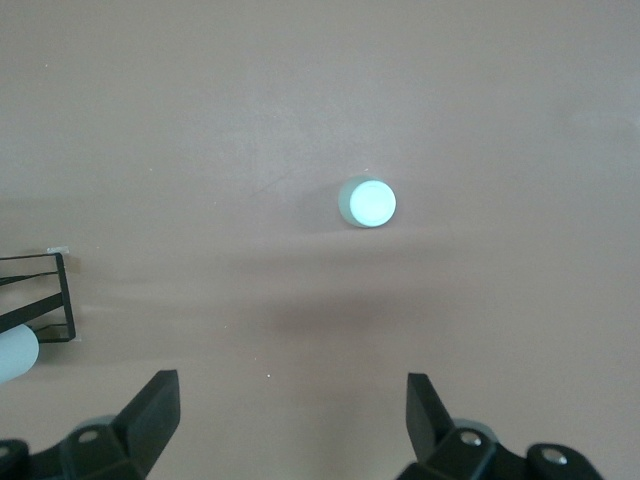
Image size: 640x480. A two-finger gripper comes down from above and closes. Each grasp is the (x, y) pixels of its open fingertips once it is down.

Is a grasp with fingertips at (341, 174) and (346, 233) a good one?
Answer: No

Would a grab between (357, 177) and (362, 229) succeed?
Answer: Yes

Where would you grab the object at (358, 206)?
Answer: [[359, 232], [377, 174]]

